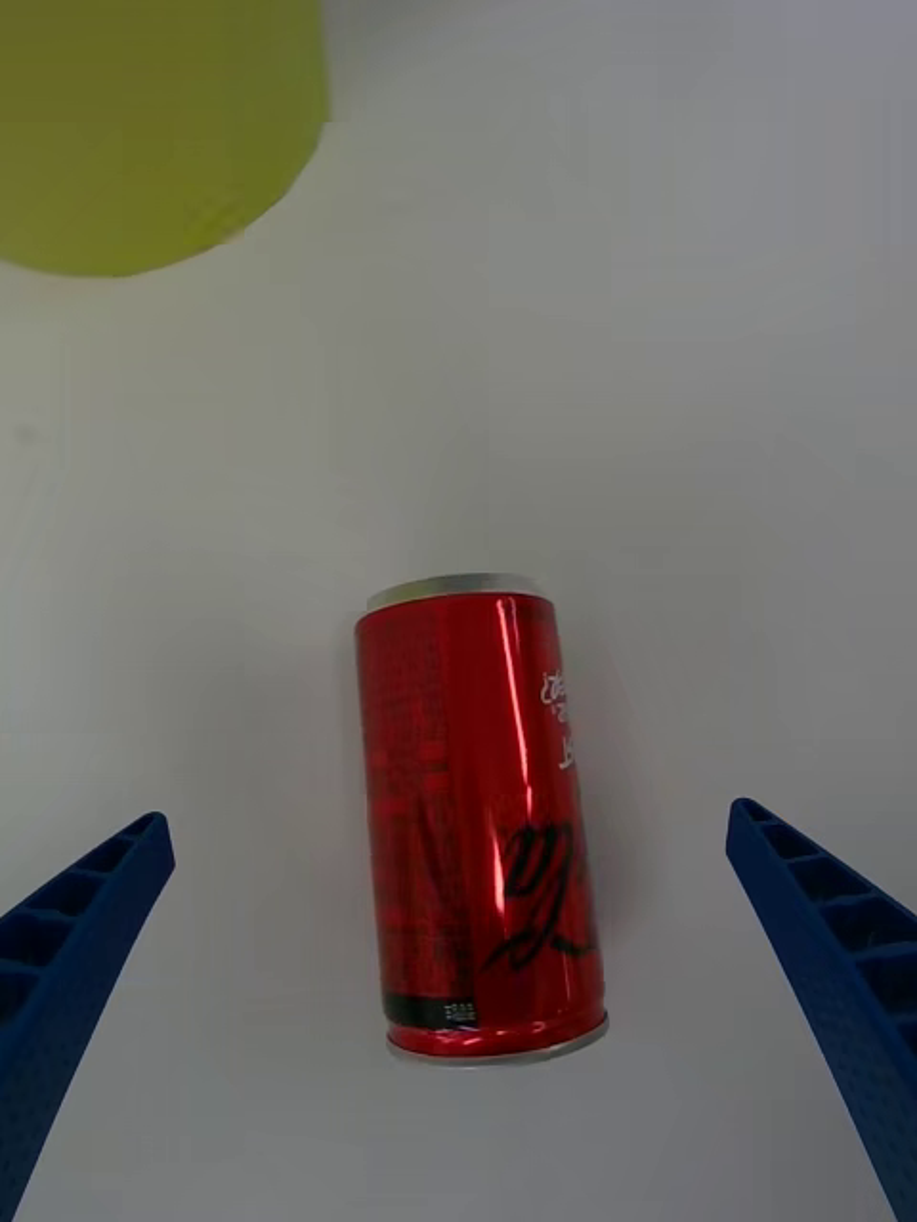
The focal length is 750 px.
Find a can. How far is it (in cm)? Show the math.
Pixel: (484, 831)
Edge pixels: (459, 574), (498, 1060)
Size in pixels = sqrt((498 - 459)^2 + (1060 - 574)^2) = 488 px
Actual size: about 10.4 cm
Distance from the camera = focal length * actual size / size in pixels = 750 * 10.4 / 488 = 16.0 cm
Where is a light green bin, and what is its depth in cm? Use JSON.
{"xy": [155, 125], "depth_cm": 20.6}
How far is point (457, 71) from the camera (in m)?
0.27
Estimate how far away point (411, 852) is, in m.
0.17
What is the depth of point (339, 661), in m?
0.22
